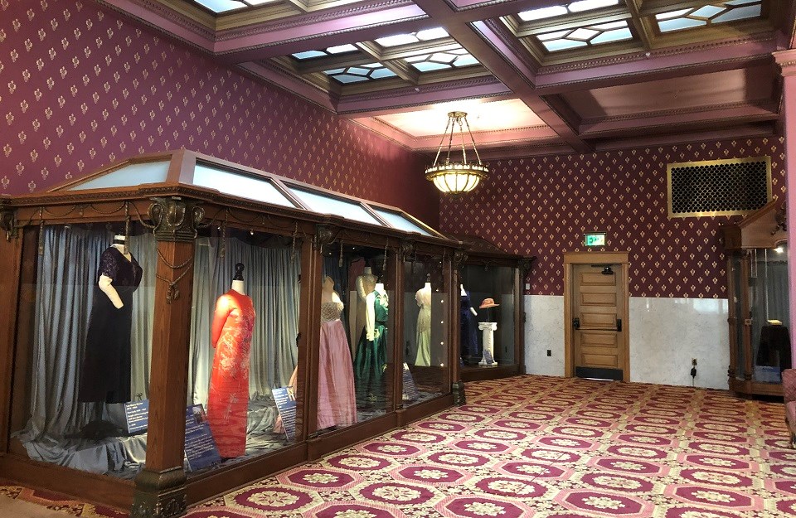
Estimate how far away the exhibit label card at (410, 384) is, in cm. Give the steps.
Edges: (406, 362), (406, 401)
Physical size ≈ 39.5 cm
Size in the image = 401 - 362 = 39 px
Focal length ≈ 620 px
Distance from the camera = focal length · physical size / size in the image = 620 · 39.5 / 39 = 627.9 cm
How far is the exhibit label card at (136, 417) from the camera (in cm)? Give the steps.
Edges: (136, 401), (136, 434)
Physical size ≈ 20.4 cm
Size in the image = 434 - 401 = 33 px
Distance from the camera = focal length · physical size / size in the image = 620 · 20.4 / 33 = 383.3 cm
